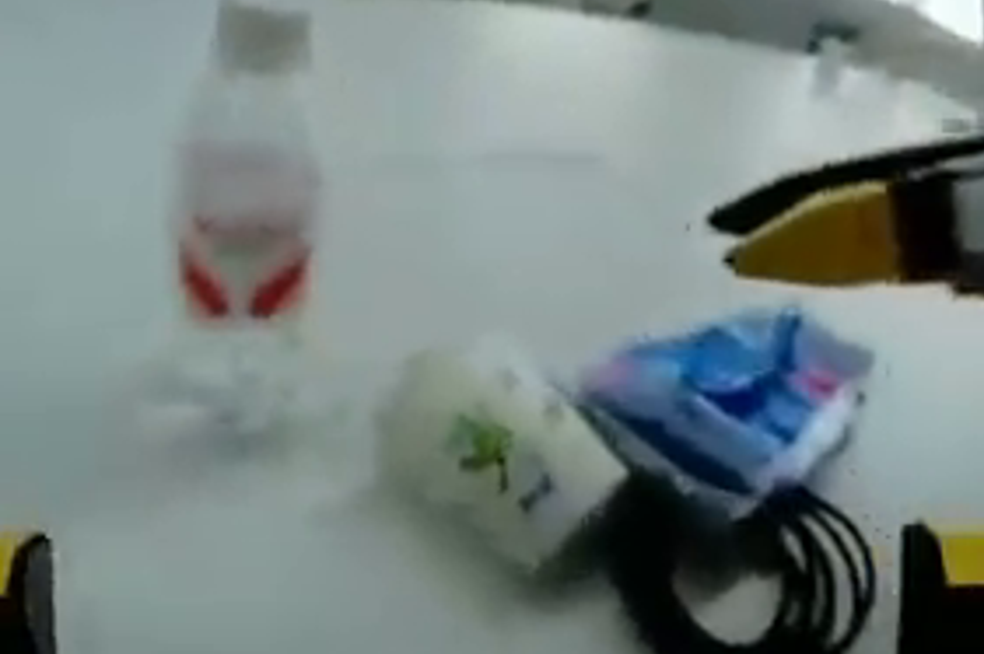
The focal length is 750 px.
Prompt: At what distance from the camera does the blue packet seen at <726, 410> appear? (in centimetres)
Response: approx. 29.8 centimetres

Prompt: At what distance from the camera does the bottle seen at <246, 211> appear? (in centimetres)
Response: approx. 24.7 centimetres

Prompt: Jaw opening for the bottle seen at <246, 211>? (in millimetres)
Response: approx. 50 millimetres

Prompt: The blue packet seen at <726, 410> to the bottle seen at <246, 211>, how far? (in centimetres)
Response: approx. 21.2 centimetres

